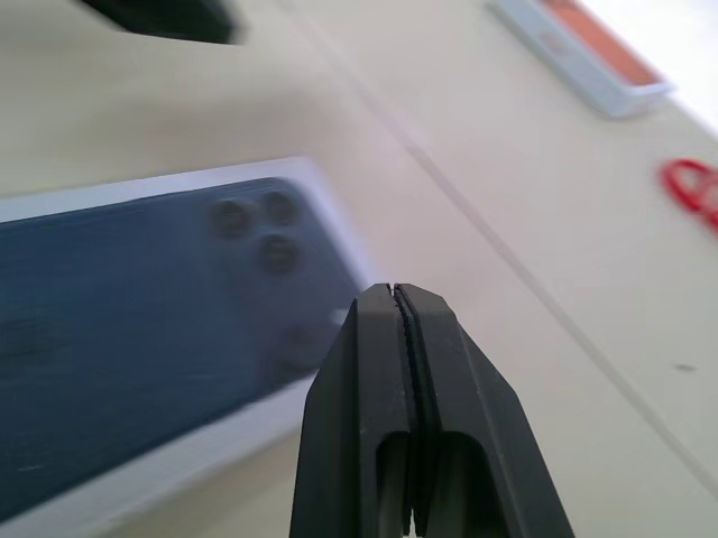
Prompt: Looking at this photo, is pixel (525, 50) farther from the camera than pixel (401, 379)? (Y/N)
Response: Y.

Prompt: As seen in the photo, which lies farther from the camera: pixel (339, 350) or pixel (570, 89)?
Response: pixel (570, 89)

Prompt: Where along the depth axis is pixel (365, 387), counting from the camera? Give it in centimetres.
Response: 6.3

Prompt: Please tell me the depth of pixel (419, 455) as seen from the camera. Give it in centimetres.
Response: 6.2

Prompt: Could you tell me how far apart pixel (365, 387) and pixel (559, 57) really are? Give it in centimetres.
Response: 45.3

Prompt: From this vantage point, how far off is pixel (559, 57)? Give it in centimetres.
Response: 41.2

